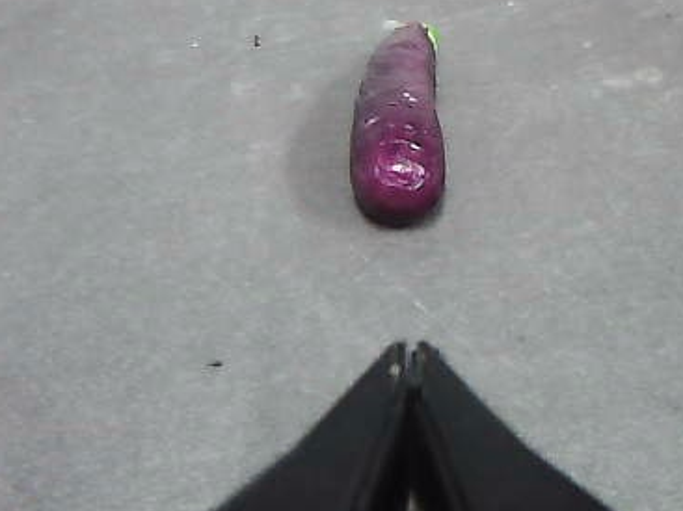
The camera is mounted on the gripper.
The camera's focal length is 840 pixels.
Which lies at a shorter distance from the camera: the surface at x=484, y=314 or the surface at x=678, y=426?
A. the surface at x=678, y=426 B. the surface at x=484, y=314
A.
Which is at less depth: the surface at x=51, y=235 or the surface at x=348, y=47?
A. the surface at x=51, y=235 B. the surface at x=348, y=47
A.
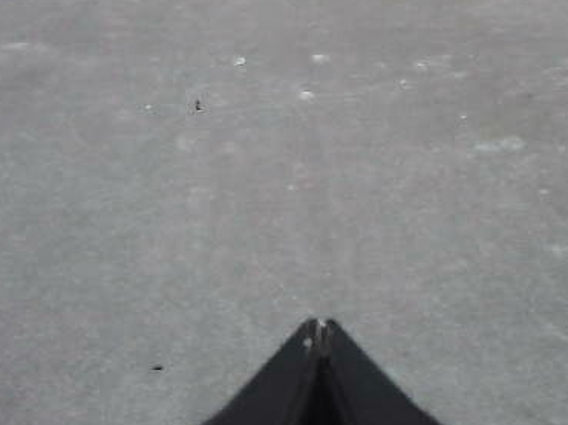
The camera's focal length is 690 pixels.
Which lies at a shorter distance from the camera: the surface at x=365, y=95 or the surface at x=320, y=288?
A. the surface at x=365, y=95 B. the surface at x=320, y=288
B.
Which is at less depth: the surface at x=42, y=279 or the surface at x=276, y=201?
A. the surface at x=42, y=279 B. the surface at x=276, y=201
A.
